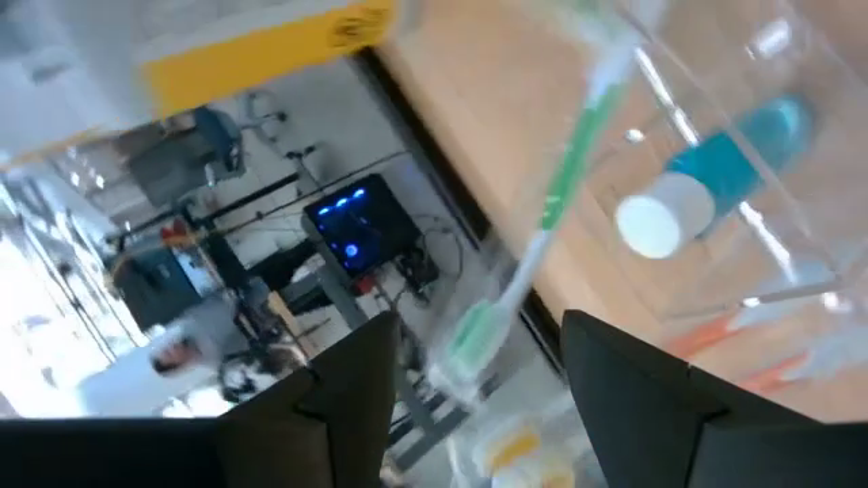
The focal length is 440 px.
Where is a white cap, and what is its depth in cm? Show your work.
Position in the image: (665, 216)
Opposite edges: (627, 242), (702, 185)
Size in pixels = sqrt((702 - 627)^2 + (242 - 185)^2) = 94 px
Real size: about 2.7 cm
Depth = focal length * real size / size in pixels = 440 * 2.7 / 94 = 12.6 cm
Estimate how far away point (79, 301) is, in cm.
302.5
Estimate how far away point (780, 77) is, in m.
0.167
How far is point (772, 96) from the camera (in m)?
0.173
